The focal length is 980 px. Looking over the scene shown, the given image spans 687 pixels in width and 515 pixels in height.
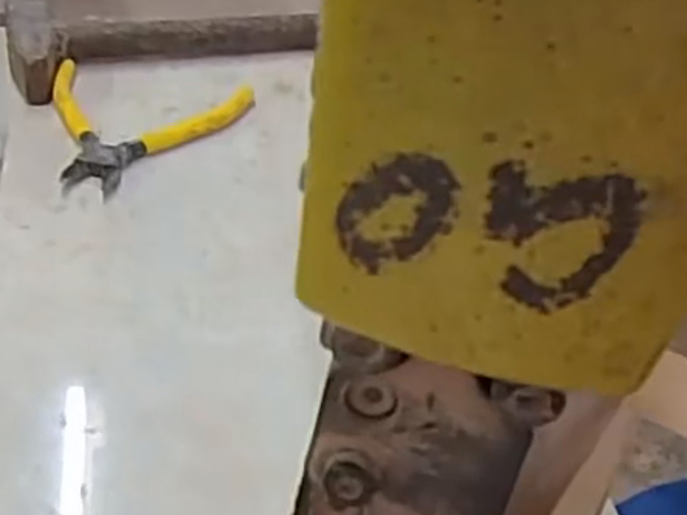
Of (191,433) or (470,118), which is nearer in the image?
(470,118)

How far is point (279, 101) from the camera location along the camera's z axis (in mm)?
540

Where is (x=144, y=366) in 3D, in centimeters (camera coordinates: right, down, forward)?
(-7.5, 4.1, 36.6)

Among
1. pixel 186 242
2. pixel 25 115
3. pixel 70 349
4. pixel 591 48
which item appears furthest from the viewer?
pixel 25 115

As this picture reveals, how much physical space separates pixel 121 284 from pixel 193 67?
0.656 ft

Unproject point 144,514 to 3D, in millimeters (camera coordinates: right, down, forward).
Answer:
(-64, 83, 312)

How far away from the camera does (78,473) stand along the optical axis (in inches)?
12.61

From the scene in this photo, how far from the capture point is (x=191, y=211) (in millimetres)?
456

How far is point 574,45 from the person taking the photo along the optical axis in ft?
0.272

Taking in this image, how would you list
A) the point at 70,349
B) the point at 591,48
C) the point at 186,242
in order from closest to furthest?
1. the point at 591,48
2. the point at 70,349
3. the point at 186,242

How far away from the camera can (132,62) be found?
0.554m

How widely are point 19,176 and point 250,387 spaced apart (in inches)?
7.00

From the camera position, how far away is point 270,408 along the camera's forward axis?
1.162 feet

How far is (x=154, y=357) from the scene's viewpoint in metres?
0.372

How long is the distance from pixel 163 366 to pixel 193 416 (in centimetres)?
3.0

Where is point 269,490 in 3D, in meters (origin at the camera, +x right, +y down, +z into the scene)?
(-0.025, 0.078, 0.324)

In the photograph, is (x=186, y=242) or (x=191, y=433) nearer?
(x=191, y=433)

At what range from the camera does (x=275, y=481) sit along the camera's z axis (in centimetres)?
32.7

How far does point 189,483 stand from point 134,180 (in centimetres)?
18.8

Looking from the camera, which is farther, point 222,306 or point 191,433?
point 222,306

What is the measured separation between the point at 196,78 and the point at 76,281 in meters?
0.191

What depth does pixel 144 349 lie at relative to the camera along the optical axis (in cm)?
37.6
